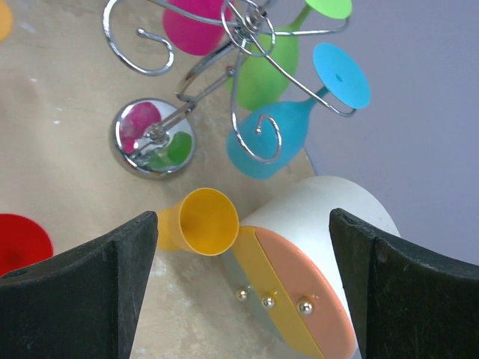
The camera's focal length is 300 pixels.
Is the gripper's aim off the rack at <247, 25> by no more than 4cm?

Yes

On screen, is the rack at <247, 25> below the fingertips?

No

